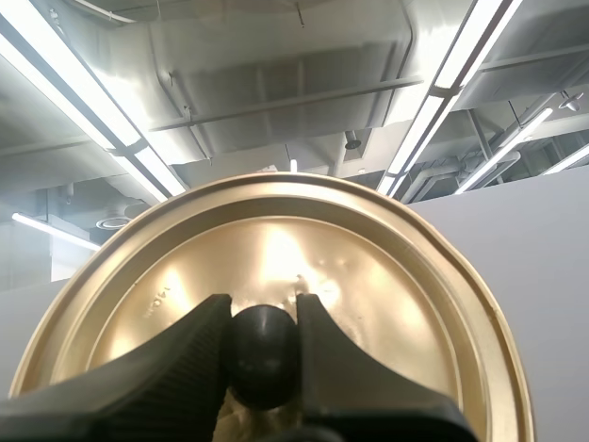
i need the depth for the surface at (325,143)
359.8 centimetres

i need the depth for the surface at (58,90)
163.0 centimetres

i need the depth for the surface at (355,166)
416.6 centimetres

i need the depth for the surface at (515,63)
225.2 centimetres

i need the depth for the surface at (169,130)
231.8 centimetres

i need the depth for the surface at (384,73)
216.6 centimetres

